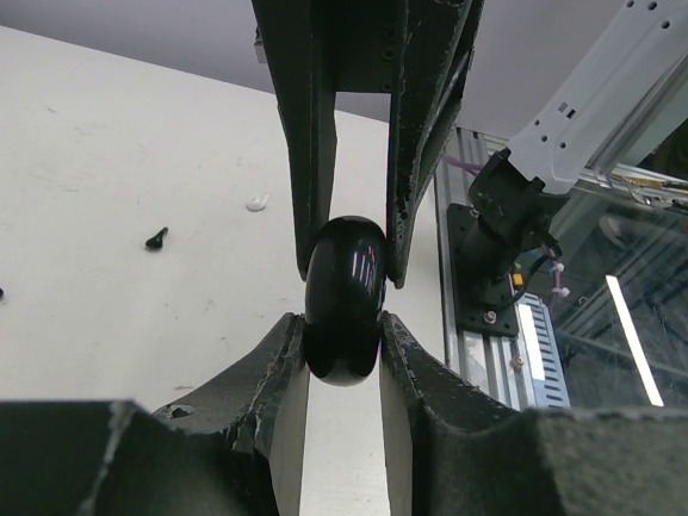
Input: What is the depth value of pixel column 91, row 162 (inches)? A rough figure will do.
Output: about 21 in
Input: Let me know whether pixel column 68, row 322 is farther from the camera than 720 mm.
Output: no
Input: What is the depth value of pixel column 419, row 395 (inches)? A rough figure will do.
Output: about 3 in
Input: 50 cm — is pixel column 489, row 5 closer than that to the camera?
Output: no
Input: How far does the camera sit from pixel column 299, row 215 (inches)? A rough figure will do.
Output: about 5 in
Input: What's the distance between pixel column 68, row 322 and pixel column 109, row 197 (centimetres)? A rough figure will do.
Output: about 16 cm
